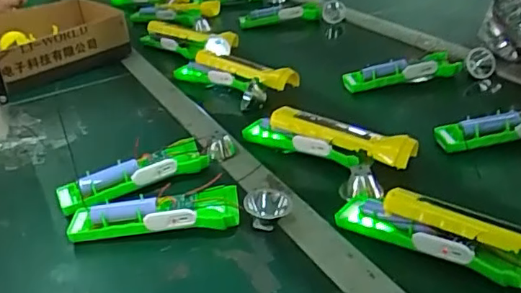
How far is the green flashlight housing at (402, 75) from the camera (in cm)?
80.8
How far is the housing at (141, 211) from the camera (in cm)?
54.3
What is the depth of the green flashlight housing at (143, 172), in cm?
61.4
